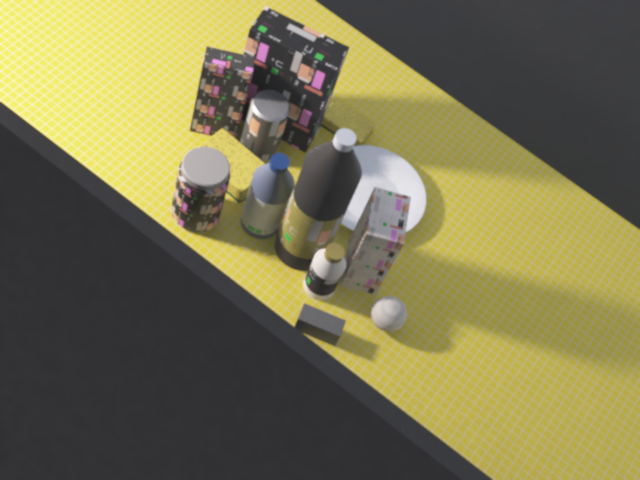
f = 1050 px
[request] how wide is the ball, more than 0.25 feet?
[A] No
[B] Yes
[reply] [A] No
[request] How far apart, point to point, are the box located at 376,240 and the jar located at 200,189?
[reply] 1 foot
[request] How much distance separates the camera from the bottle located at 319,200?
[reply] 5 feet
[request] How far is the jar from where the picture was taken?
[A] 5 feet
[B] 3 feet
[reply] [A] 5 feet
